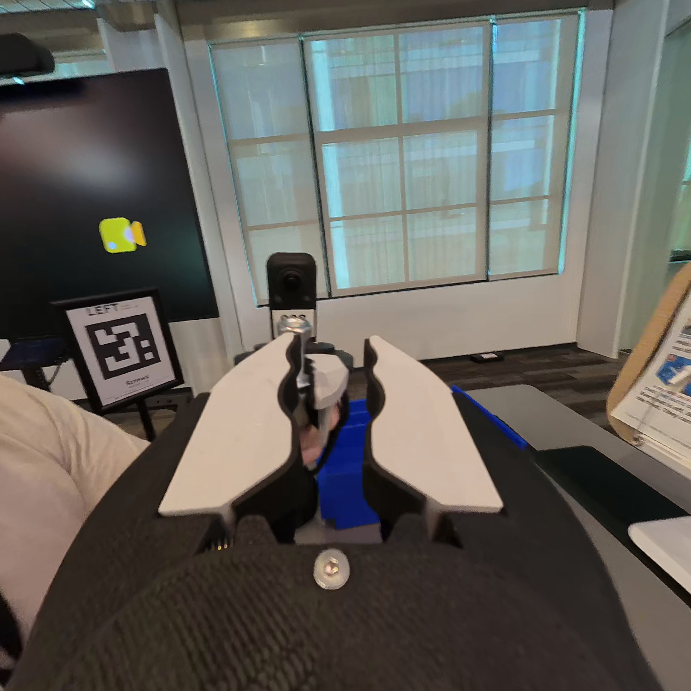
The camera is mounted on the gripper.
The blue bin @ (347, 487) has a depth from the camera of 0.41 metres.
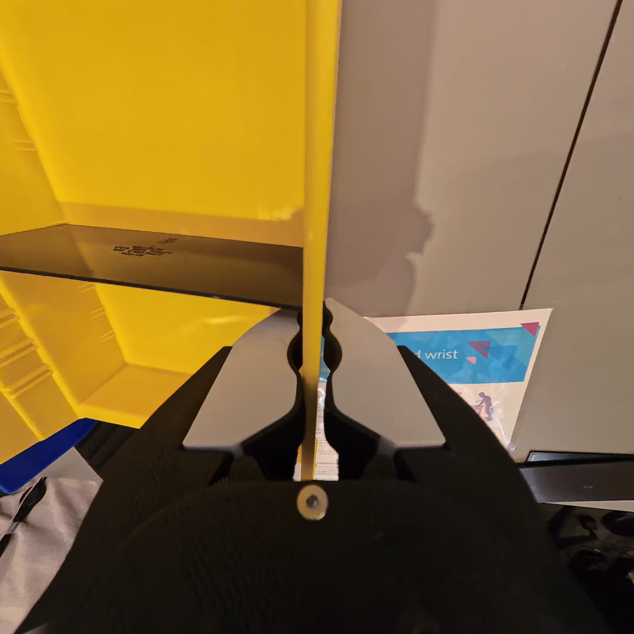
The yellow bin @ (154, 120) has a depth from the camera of 0.14 metres.
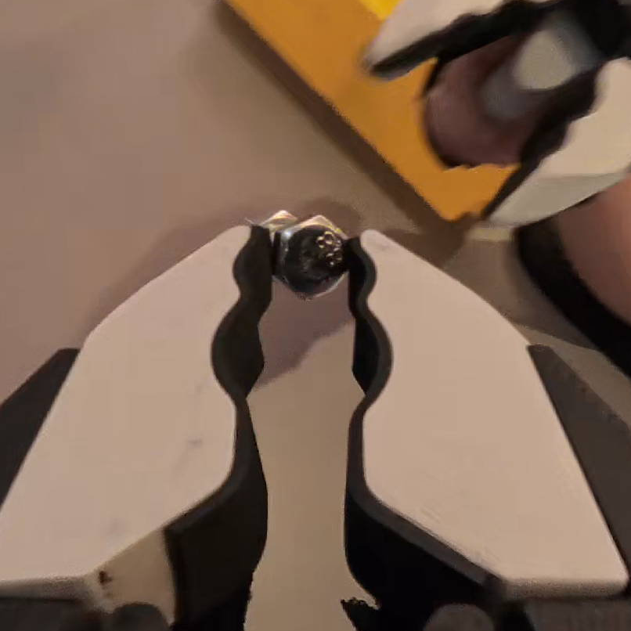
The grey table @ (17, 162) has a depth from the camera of 0.38 metres.
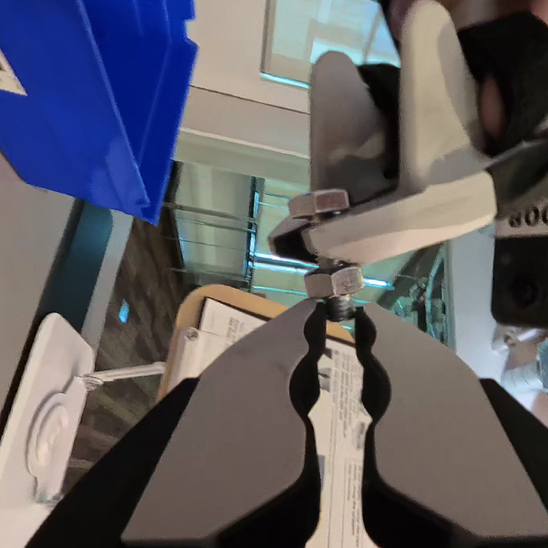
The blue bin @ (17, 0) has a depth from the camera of 0.24 metres.
